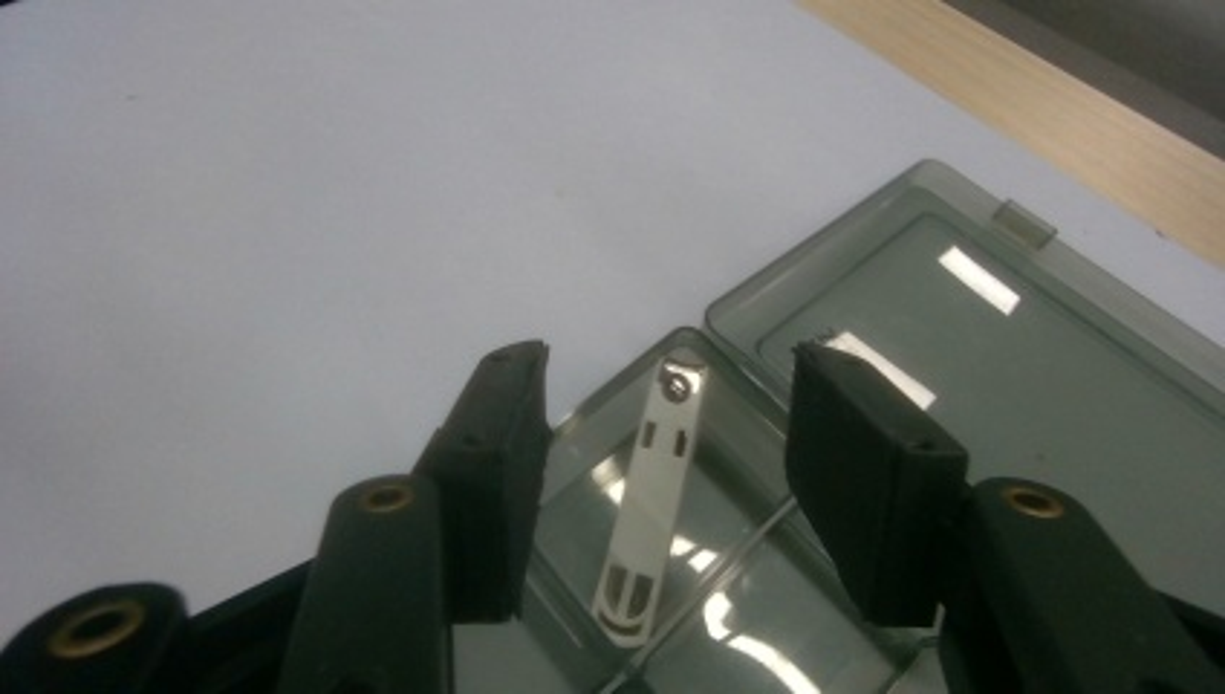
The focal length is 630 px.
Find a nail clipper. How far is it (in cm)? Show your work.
Pixel: (651, 507)
Edges: (616, 642), (680, 366)
Size in the image = sqrt((680 - 616)**2 + (642 - 366)**2) = 283 px
Real size ~ 7.2 cm
Distance = focal length * real size / size in the image = 630 * 7.2 / 283 = 16.0 cm
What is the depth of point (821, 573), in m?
0.170
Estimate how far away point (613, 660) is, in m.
0.157
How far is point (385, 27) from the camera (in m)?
0.278
